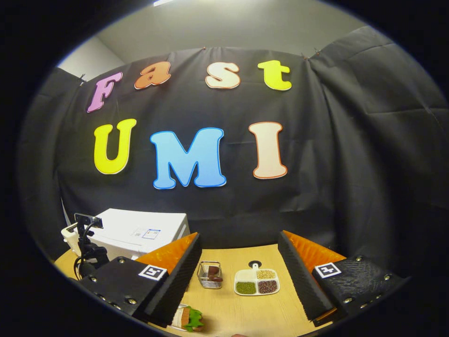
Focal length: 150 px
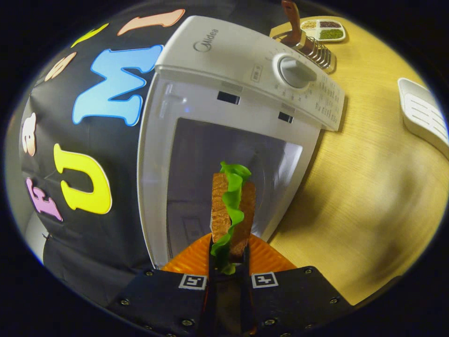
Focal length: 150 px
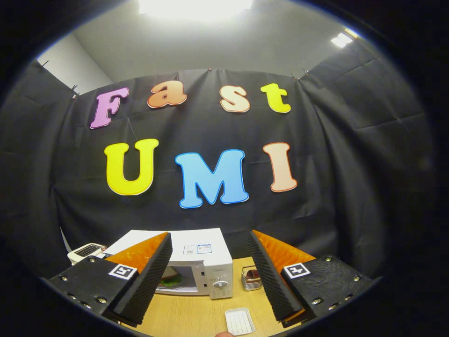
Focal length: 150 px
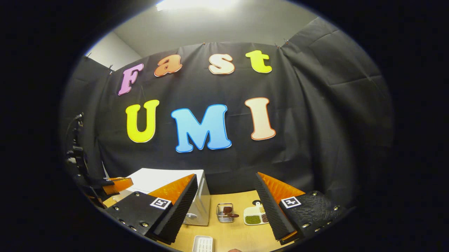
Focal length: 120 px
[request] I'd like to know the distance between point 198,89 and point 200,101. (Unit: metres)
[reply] 0.101
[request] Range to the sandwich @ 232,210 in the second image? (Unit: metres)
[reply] 0.108
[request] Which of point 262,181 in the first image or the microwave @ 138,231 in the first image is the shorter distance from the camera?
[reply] microwave @ 138,231 in the first image
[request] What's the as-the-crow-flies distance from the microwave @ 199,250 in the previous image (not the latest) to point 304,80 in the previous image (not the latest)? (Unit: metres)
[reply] 1.400
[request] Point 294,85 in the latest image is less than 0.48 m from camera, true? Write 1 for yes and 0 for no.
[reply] 0
